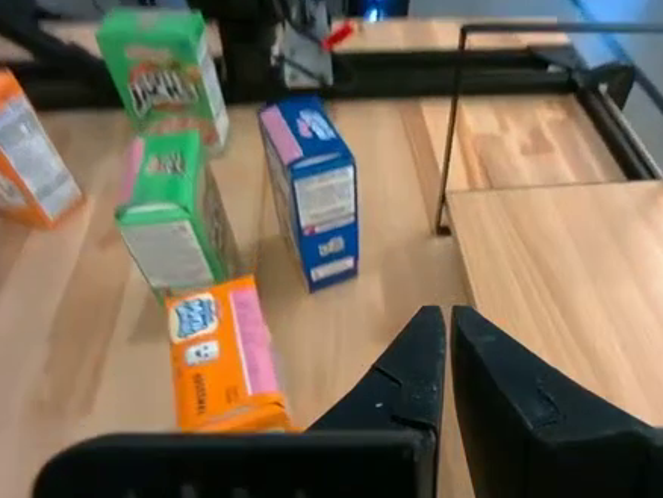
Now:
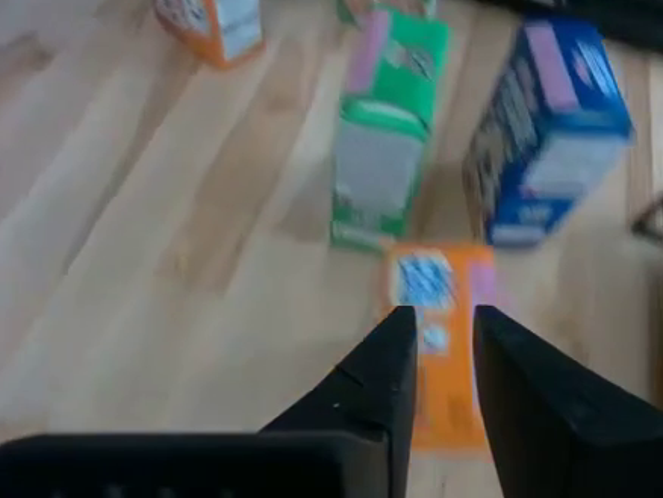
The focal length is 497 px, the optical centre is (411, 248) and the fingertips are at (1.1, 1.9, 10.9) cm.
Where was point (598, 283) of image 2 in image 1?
[419, 286]
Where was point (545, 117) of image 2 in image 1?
[286, 172]
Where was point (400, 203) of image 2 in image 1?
[208, 276]
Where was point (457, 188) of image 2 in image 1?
[283, 252]
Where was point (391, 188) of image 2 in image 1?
[194, 267]
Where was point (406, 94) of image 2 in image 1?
[163, 190]
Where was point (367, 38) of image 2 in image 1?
[129, 162]
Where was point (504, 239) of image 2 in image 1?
[324, 277]
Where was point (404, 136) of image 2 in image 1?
[175, 222]
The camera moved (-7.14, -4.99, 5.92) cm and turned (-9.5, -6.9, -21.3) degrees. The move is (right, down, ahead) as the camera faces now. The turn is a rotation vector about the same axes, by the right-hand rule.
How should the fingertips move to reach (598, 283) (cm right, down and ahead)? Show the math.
Same point in image 1: (419, 286)
Lens distortion: small
With the camera's turn undone = (419, 286) rotated by (9.5, 6.9, 21.3) degrees = (479, 217)
Disparity in x = 479 - 598 = -119 px
Pixels from centre = 479 - 411 = 68 px
Depth = (focal length × move right - pixels from centre × move ahead) / disparity = (497 × (-7.14) - 68 × 5.92) / (-119) = (-3548.58 - 402.56) / (-119) = -3951.14 / (-119) = 33.2 cm
Right of the camera = (x - centre x) × depth / focal length = (598 - 411) × 33.2 / 497 = 12.5 cm
Down from the camera = (y - centre y) × depth / focal length = (283 - 248) × 33.2 / 497 = 2.3 cm
From the fingertips = (right, down, depth) - fingertips = (12.5, 2.3, 33.2) - (1.1, 1.9, 10.9) = (11.4, 0.4, 22.3) cm
Would closing now pinch that exact spot? no
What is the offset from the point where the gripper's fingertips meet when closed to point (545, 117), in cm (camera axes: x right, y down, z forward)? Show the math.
Same point in image 1: (286, 172)
Lens distortion: small
With the camera's turn undone = (286, 172) rotated by (9.5, 6.9, 21.3) degrees = (395, 58)
Disparity in x = 395 - 545 = -150 px
Pixels from centre = 395 - 411 = -16 px
Depth = (focal length × move right - pixels from centre × move ahead) / disparity = (497 × (-7.14) - (-16) × 5.92) / (-150) = (-3548.58 - (-94.72)) / (-150) = -3453.86 / (-150) = 23.0 cm
Right of the camera = (x - centre x) × depth / focal length = (545 - 411) × 23.0 / 497 = 6.2 cm
Down from the camera = (y - centre y) × depth / focal length = (117 - 248) × 23.0 / 497 = -6.1 cm
From the fingertips = (right, down, depth) - fingertips = (6.2, -6.1, 23.0) - (1.1, 1.9, 10.9) = (5.1, -8.0, 12.1) cm
Would closing now pinch that exact spot? no
